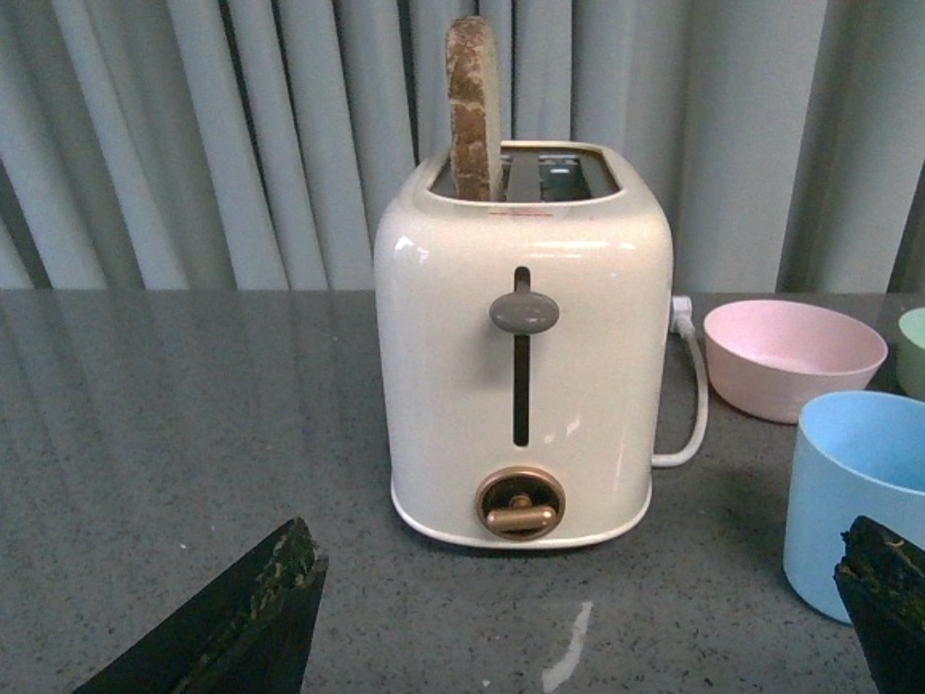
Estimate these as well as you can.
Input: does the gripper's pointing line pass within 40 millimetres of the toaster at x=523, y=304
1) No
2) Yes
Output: 2
